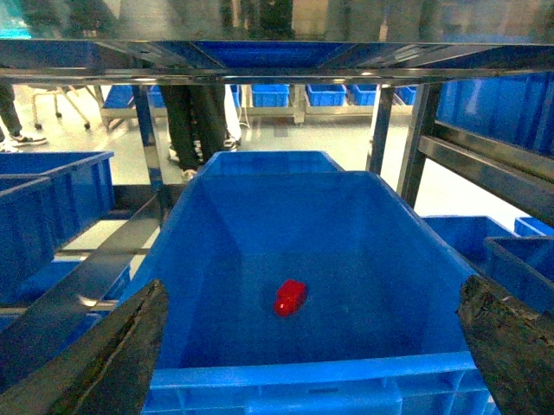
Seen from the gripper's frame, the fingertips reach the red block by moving 1 millimeter left, 302 millimeters down and 320 millimeters forward.
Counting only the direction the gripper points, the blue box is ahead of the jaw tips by 69 millimeters.
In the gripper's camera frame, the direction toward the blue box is down.
